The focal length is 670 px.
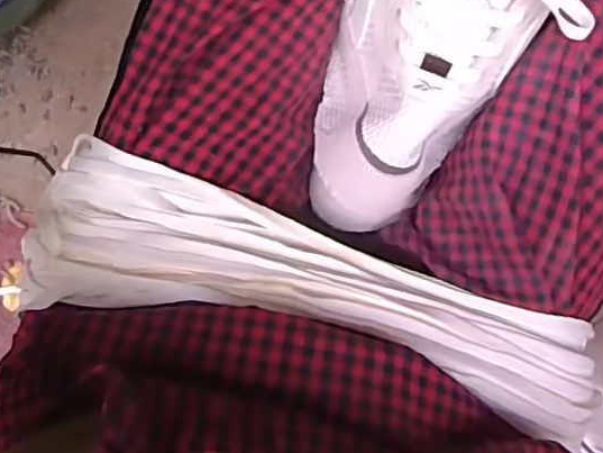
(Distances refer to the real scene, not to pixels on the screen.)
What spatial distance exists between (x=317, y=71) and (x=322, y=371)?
18.1cm

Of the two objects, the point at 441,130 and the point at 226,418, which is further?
the point at 441,130

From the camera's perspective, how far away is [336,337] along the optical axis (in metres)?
0.330

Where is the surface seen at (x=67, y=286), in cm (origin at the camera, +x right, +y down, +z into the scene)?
(-13.2, 3.4, 37.4)

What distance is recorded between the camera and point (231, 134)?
38.2cm

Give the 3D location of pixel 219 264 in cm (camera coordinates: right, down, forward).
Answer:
(-4.5, 2.1, 36.6)

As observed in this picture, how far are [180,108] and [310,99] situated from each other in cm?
8.2

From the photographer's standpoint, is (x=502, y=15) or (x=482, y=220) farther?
(x=482, y=220)

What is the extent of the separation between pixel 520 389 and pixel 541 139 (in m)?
0.138

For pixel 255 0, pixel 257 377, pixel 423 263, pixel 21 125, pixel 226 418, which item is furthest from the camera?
pixel 21 125

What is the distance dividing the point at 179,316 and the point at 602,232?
239 millimetres

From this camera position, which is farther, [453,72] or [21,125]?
[21,125]

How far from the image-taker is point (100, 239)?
375mm

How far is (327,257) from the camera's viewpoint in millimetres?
379

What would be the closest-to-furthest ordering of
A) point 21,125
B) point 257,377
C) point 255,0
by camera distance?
point 257,377 < point 255,0 < point 21,125

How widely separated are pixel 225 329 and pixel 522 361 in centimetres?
16.6

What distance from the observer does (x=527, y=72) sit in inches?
14.66

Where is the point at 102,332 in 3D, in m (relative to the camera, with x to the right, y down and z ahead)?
(-0.098, 0.052, 0.325)

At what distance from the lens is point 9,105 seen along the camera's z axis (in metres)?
0.782

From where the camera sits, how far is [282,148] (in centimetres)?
39.5

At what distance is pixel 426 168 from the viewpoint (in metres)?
0.418

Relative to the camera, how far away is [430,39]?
0.353 meters

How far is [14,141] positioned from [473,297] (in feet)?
2.009
